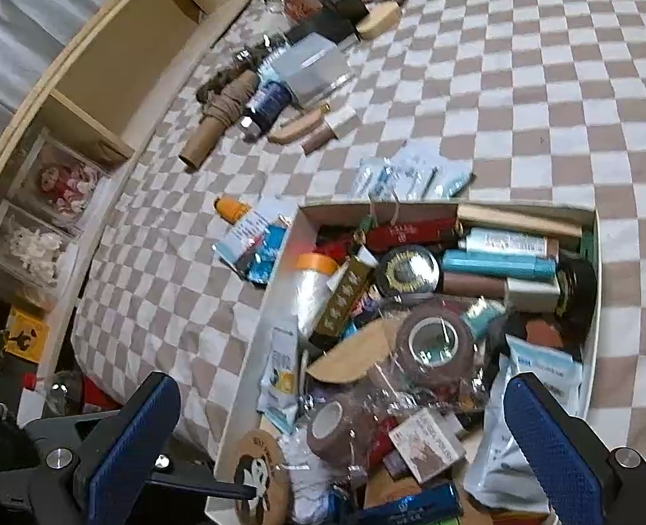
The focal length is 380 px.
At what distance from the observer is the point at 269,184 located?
1.662 feet

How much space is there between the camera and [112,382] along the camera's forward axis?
0.502 metres

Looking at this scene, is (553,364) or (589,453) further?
(553,364)

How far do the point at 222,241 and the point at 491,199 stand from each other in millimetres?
312

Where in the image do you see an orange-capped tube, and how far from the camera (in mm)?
[232, 210], 488 mm

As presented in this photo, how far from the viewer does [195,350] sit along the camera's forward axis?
0.415m

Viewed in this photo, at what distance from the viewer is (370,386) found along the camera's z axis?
24.3 centimetres

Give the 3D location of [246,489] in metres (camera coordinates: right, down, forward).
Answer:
(-0.038, 0.109, 0.159)

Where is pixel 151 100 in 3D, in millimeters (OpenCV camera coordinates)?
(-467, -434, 893)

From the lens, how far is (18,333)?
603 millimetres

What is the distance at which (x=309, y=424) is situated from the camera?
262 mm

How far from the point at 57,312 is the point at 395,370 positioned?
74.3 cm

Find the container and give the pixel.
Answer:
(595, 274)

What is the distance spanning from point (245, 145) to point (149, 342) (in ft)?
1.080

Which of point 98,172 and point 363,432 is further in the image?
point 98,172

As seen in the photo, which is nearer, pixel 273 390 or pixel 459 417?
pixel 459 417

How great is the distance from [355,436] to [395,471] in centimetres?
4.1

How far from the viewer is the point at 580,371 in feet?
0.669

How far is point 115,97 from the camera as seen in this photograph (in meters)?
0.901
